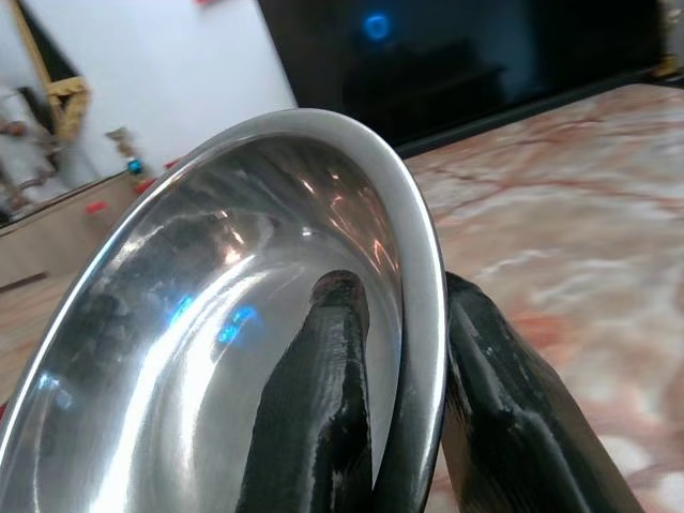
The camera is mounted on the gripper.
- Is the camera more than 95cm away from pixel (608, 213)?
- no
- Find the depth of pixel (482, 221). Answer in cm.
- 48cm
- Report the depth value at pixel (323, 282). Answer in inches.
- 4in
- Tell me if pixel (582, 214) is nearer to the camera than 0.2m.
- no
